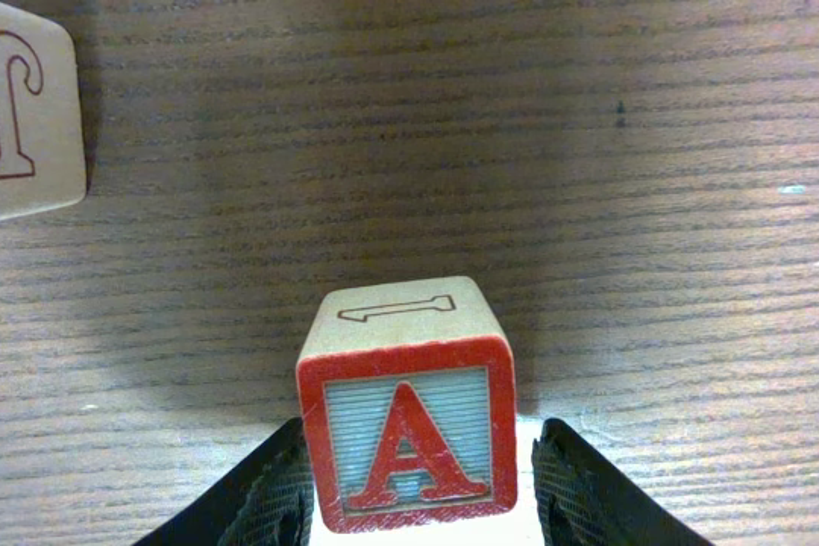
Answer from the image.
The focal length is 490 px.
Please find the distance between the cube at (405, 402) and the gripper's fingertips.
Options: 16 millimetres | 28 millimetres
28 millimetres
